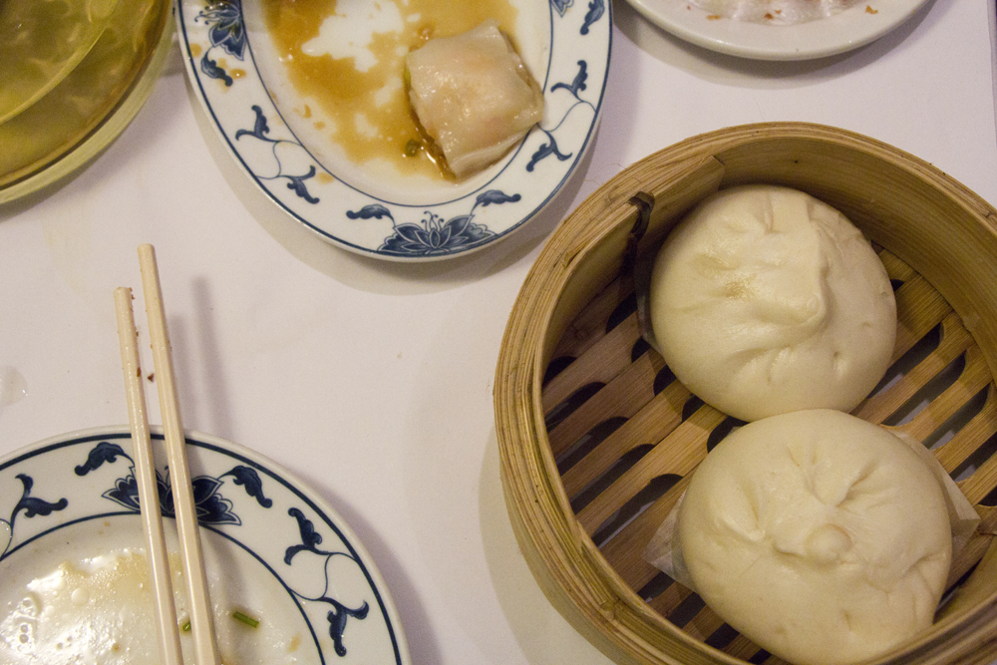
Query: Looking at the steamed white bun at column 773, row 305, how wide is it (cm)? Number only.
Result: 9.2
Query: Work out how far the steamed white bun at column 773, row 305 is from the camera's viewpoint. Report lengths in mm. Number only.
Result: 311
